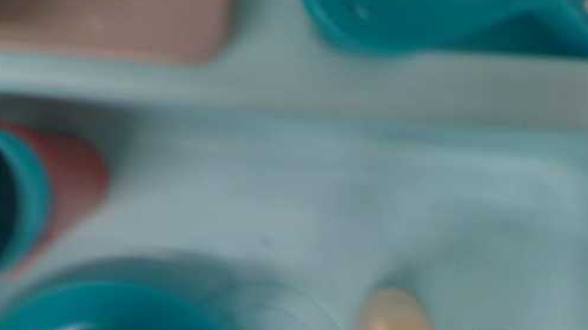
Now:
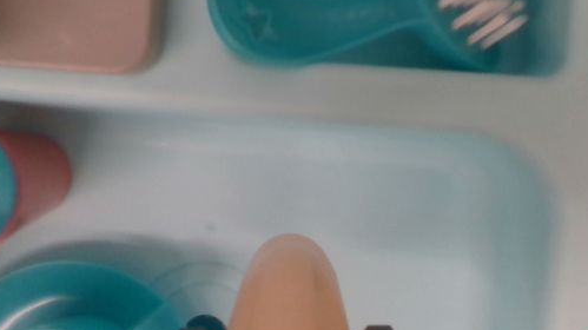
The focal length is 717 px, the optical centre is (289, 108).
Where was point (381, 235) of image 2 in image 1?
[463, 252]
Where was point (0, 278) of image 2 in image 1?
[21, 302]
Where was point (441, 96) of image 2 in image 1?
[577, 92]
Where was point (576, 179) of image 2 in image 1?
out of view
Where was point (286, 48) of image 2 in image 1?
[388, 34]
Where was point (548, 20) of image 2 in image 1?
out of view
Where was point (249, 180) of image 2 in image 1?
[310, 189]
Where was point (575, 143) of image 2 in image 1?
out of view
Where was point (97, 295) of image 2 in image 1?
[136, 322]
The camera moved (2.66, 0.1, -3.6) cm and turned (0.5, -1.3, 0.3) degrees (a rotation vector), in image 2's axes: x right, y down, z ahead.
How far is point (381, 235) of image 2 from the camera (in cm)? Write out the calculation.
Same point in image 1: (463, 252)
Lens distortion: small
With the camera's turn undone = (463, 252) rotated by (-0.5, 1.3, -0.3) degrees = (481, 258)
Parallax in x = 481 − 381 = 100 px
Pixels from centre = 481 − 289 = 192 px
Depth = (focal length × move right − pixels from centre × move ahead) / parallax = (717 × 2.66 − 192 × (-3.6)) / 100 = (1907.22 − (-691.2)) / 100 = 2598.42 / 100 = 26.0 cm
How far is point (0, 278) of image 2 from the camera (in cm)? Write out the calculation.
Same point in image 1: (21, 302)
Lens distortion: small
With the camera's turn undone = (21, 302) rotated by (-0.5, 1.3, -0.3) degrees = (40, 308)
Parallax in x = 40 − 0 = 40 px
Pixels from centre = 40 − 289 = -249 px
Depth = (focal length × move right − pixels from centre × move ahead) / parallax = (717 × 2.66 − (-249) × (-3.6)) / 40 = (1907.22 − 896.4) / 40 = 1010.82 / 40 = 25.3 cm
